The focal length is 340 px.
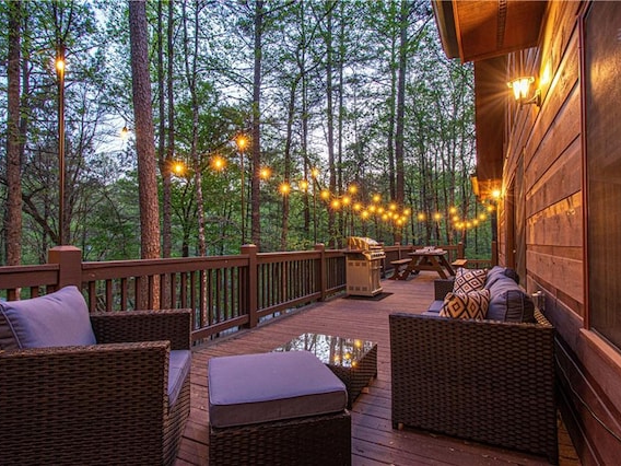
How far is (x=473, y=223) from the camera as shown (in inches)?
632

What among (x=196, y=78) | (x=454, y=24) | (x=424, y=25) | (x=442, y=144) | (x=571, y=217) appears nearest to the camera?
(x=571, y=217)

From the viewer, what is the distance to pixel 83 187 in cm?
1084

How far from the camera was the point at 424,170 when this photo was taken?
19.0 m

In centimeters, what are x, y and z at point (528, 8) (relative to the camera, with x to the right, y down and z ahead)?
(148, -153, 233)

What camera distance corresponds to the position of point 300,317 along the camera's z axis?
15.7ft

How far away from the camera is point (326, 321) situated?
460 cm

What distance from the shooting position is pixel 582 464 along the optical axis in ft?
5.39

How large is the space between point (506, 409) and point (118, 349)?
188 cm

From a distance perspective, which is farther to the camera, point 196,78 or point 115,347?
point 196,78

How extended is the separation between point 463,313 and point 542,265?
1.09 meters

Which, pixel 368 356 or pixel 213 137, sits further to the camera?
pixel 213 137

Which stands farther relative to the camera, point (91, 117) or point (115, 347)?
point (91, 117)

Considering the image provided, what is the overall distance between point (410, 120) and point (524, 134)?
14313mm

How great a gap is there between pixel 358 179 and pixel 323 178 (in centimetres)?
194

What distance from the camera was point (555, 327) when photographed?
2.19m

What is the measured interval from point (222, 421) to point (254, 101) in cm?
985

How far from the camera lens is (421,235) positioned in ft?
74.6

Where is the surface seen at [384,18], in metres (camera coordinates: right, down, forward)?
(2.73, -8.00, 12.60)

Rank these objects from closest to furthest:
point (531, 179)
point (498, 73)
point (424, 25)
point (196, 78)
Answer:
point (531, 179) → point (498, 73) → point (196, 78) → point (424, 25)

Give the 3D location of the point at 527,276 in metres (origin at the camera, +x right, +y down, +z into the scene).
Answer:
(2.22, 0.44, 3.53)

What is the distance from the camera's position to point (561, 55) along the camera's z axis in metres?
1.90

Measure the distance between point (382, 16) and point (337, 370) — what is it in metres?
14.0
